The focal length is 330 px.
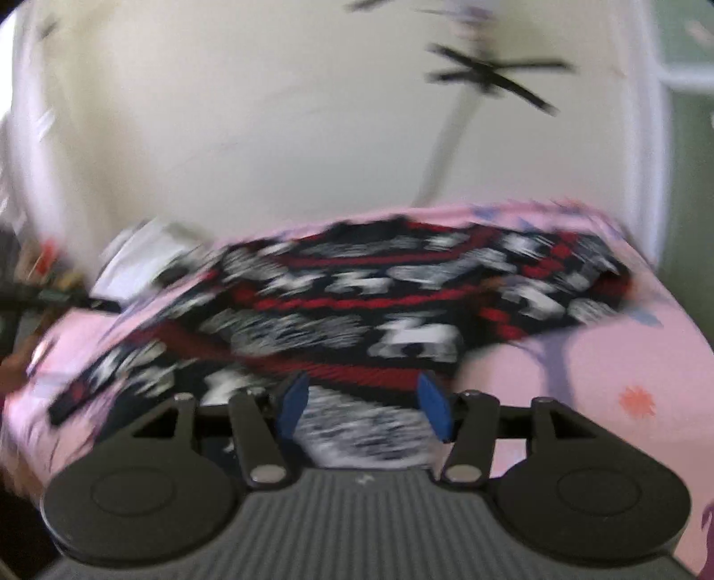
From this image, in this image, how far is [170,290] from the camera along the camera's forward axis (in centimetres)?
44.6

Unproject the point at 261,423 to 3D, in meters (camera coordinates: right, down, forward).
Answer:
(-0.026, 0.031, 0.076)

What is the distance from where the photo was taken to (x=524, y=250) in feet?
1.069

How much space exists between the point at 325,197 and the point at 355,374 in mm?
427

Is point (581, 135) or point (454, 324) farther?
point (581, 135)

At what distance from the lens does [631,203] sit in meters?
0.397

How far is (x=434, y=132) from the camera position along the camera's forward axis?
46.0cm

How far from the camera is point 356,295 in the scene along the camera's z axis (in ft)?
1.026

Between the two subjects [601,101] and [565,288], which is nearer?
[565,288]

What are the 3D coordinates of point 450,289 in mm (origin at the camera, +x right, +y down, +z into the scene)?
(76, -8, 287)

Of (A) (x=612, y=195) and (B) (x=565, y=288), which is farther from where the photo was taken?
(A) (x=612, y=195)

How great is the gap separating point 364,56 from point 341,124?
0.404ft

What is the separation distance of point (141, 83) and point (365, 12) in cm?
55.3

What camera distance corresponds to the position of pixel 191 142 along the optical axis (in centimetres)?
58.0

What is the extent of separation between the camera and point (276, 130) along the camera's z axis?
1.723 feet

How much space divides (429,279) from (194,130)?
1.923ft

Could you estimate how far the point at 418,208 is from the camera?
529mm
